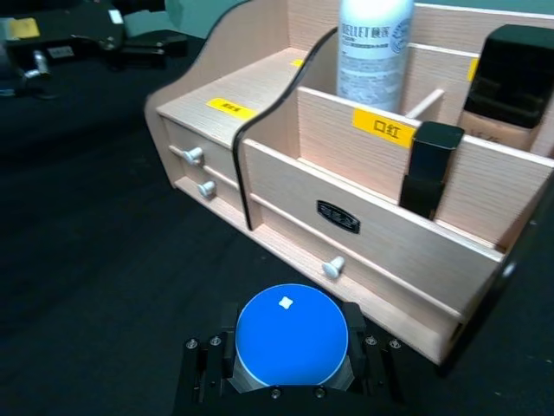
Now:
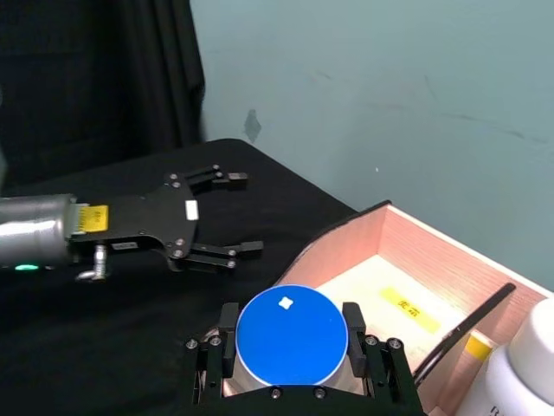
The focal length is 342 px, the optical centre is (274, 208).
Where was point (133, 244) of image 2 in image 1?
[69, 50]
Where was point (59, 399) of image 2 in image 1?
[39, 208]
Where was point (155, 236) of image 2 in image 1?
[86, 36]
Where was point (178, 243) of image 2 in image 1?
[109, 39]
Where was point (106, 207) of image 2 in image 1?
[32, 19]
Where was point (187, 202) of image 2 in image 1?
[110, 11]
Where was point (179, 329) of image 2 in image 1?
[134, 153]
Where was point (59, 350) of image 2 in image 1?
[28, 184]
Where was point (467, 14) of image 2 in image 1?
out of view
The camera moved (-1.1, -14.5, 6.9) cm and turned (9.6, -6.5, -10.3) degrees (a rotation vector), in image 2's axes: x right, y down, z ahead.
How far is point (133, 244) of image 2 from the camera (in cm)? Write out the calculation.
Same point in image 1: (69, 50)
Lens distortion: small
Without the rotation = (69, 50) rotated by (-9.6, 6.5, 10.3) degrees = (152, 95)
Parallax in y = 95 - 244 = -149 px
Pixels from centre = 95 - 208 = -113 px
Depth = (focal length · move down - pixels from centre · move ahead) / parallax = (342 · (-14.5) - (-113) · 6.9) / (-149) = (-4959 - (-779.7)) / (-149) = -4179.3 / (-149) = 28.0 cm
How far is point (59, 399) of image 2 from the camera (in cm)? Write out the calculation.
Same point in image 1: (39, 208)
Lens distortion: small
Without the rotation = (39, 208) rotated by (-9.6, 6.5, 10.3) degrees = (90, 227)
Parallax in y = 227 - 399 = -172 px
Pixels from centre = 227 - 208 = 19 px
Depth = (focal length · move down - pixels from centre · move ahead) / parallax = (342 · (-14.5) - 19 · 6.9) / (-172) = (-4959 - 131.1) / (-172) = -5090.1 / (-172) = 29.6 cm
